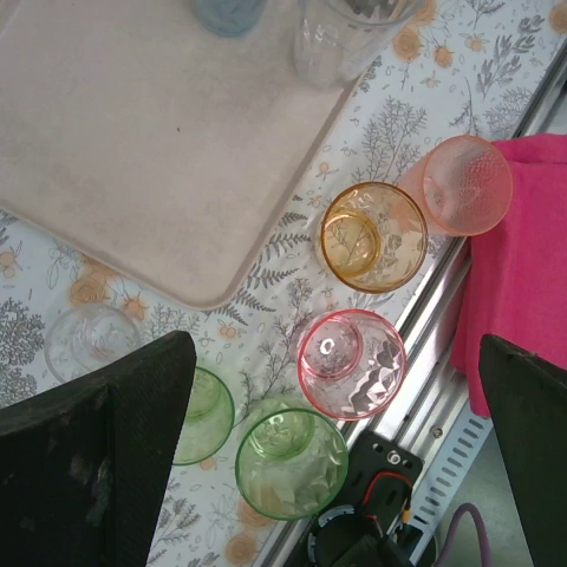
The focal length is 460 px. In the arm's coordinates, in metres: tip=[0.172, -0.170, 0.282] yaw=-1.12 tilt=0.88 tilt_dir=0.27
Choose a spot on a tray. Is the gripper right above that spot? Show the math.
Tray: at (155, 141)
Spot straight below the gripper: (275, 301)
Offset right in the picture ≈ -0.102 m
Offset up in the picture ≈ 0.138 m
Picture right, in the arm's axes = (cos(yaw), sin(yaw)) = (cos(-1.12), sin(-1.12)) = (0.436, -0.900)
Picture up, in the arm's axes = (-sin(yaw), cos(yaw)) = (0.900, 0.436)
Move = offset right * picture right + offset up * picture up = -0.102 * (0.436, -0.900) + 0.138 * (0.900, 0.436) = (0.080, 0.152) m
New position = tip + move = (0.172, -0.170) + (0.080, 0.152) = (0.252, -0.018) m
Distance to move = sqrt(0.080^2 + 0.152^2) = 0.172 m
Lined up (within 0.02 m)? 0.172 >= 0.02, so no
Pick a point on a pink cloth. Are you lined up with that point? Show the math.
Pink cloth: at (554, 286)
Spot straight below the gripper: (275, 301)
Offset right in the picture ≈ 0.253 m
Offset up in the picture ≈ 0.014 m
Picture right, in the arm's axes = (cos(yaw), sin(yaw)) = (cos(-1.12), sin(-1.12)) = (0.436, -0.900)
Picture up, in the arm's axes = (-sin(yaw), cos(yaw)) = (0.900, 0.436)
Move = offset right * picture right + offset up * picture up = 0.253 * (0.436, -0.900) + 0.014 * (0.900, 0.436) = (0.123, -0.222) m
New position = tip + move = (0.172, -0.170) + (0.123, -0.222) = (0.295, -0.392) m
Distance to move = sqrt(0.123^2 + (-0.222)^2) = 0.254 m
Lined up (within 0.02 m)? 0.254 >= 0.02, so no
